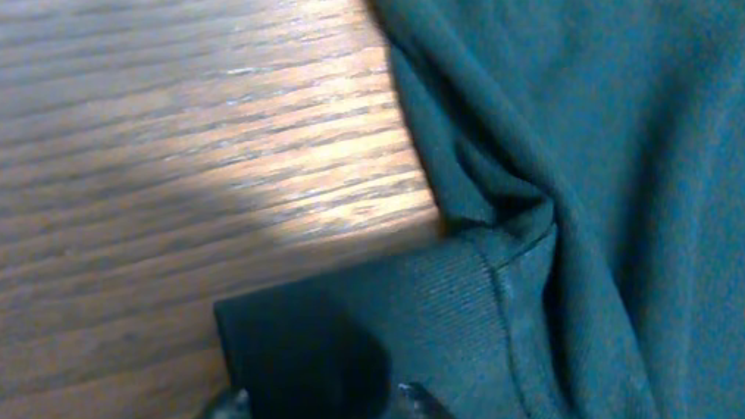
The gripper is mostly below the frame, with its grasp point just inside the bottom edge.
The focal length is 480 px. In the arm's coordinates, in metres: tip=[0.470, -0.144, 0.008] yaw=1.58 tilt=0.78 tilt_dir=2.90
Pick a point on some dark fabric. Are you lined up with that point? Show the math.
Dark fabric: pixel (587, 324)
Spot straight below the gripper: (309, 405)
Error right in the image ≈ 0.071 m
Error up in the image ≈ 0.019 m
Image right, in the arm's axes = (cos(yaw), sin(yaw)) = (cos(1.58), sin(1.58)) = (-0.009, 1.000)
Image up, in the arm's axes = (-sin(yaw), cos(yaw)) = (-1.000, -0.009)
Move = error right × image right + error up × image up = 0.071 × (-0.009, 1.000) + 0.019 × (-1.000, -0.009) = (-0.020, 0.071) m
Goal = tip + move = (0.470, -0.144) + (-0.020, 0.071) = (0.450, -0.073) m
Distance to move = √((-0.020)² + 0.071²) = 0.074 m
Lined up (within 0.02 m)? 0.074 ≥ 0.02, so no
